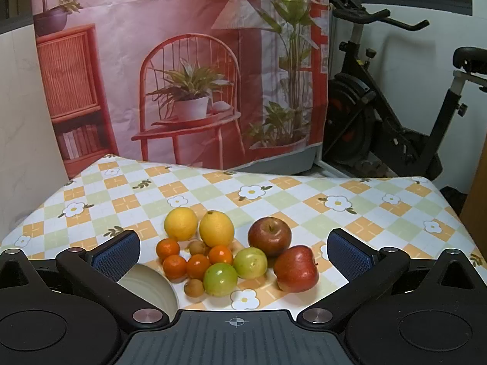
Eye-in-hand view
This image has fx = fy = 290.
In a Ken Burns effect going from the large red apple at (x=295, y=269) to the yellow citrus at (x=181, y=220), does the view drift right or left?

Left

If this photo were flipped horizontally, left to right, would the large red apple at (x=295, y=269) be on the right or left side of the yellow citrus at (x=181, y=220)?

Left

